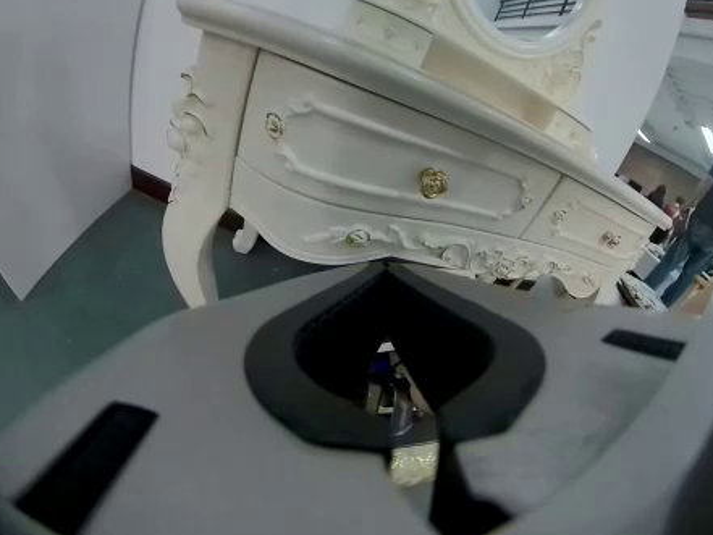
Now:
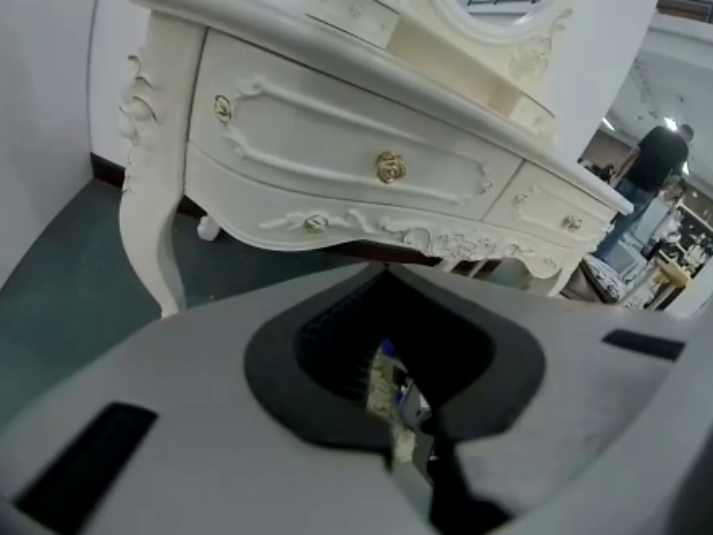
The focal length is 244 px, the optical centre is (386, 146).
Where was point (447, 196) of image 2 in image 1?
[486, 212]
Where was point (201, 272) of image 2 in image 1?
[236, 284]
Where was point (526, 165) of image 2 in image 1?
[564, 180]
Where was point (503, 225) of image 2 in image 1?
[542, 242]
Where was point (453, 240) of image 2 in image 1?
[491, 257]
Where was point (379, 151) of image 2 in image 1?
[421, 167]
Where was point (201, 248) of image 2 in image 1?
[238, 260]
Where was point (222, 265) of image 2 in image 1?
[256, 278]
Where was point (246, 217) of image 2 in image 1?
[290, 230]
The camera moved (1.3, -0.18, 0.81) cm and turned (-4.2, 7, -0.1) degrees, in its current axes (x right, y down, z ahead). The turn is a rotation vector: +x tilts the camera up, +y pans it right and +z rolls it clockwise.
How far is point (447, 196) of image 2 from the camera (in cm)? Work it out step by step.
Same point in image 1: (486, 212)
Lens distortion: small
Without the rotation = (486, 212) rotated by (4.2, -7, 0.1) degrees = (451, 191)
Disparity in y = 191 − 196 = -5 px, too small to triangulate
Estimated depth ≈ 30.9 cm
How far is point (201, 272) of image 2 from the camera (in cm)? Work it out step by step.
Same point in image 1: (236, 284)
Lens distortion: too large to triangulate
Estimated depth ≈ 58.9 cm
